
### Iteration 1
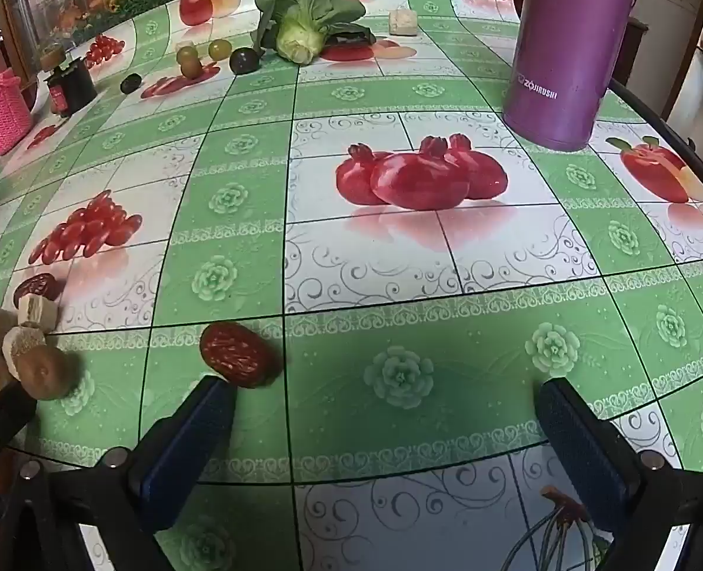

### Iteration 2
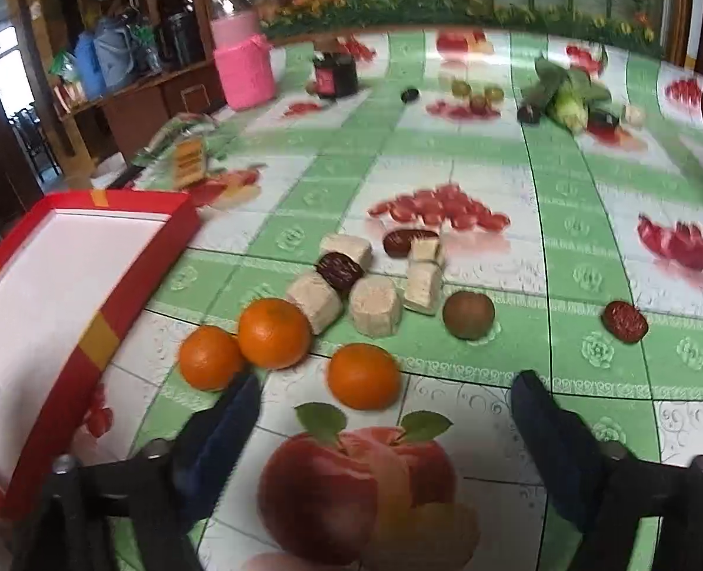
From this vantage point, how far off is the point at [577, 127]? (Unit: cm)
30.4
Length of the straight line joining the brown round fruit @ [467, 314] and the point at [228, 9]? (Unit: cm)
49.1
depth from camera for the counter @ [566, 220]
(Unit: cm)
21.9
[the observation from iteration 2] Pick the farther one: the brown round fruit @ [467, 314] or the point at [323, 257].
point at [323, 257]
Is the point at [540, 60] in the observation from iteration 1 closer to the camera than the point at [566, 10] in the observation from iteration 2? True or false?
True.
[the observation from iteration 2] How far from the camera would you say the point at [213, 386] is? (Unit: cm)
15.8
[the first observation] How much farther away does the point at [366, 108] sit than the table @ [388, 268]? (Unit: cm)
7.5
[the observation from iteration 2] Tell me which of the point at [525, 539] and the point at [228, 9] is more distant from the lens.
point at [228, 9]
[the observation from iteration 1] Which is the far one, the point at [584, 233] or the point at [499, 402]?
point at [584, 233]
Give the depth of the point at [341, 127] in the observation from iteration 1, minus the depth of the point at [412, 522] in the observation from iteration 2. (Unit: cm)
8.7
